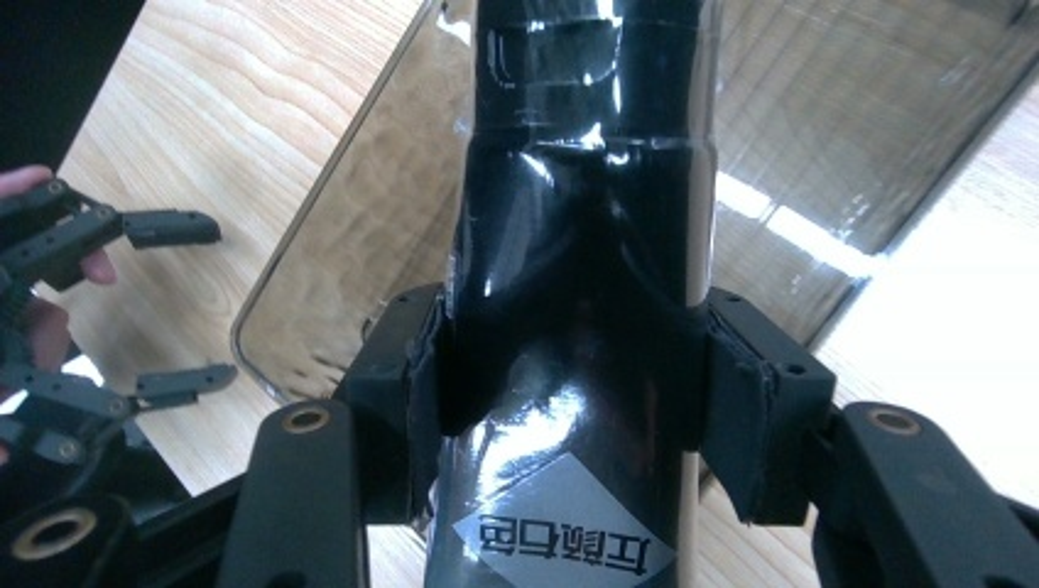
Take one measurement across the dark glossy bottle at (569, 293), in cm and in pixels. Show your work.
True size ≈ 4.0 cm
Opposite edges: (448, 284), (703, 303)
Size in the image = √((703 - 448)² + (303 - 284)²) = 256 px
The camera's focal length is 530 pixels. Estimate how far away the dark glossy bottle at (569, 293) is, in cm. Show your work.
Distance = focal length · true size / size in the image = 530 · 4.0 / 256 = 8.3 cm
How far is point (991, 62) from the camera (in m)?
0.181
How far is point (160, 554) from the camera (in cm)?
5.8
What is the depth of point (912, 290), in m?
0.186
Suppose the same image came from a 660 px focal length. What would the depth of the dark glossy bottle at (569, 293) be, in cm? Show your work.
Distance = focal length · true size / size in the image = 660 · 4.0 / 256 = 10.3 cm
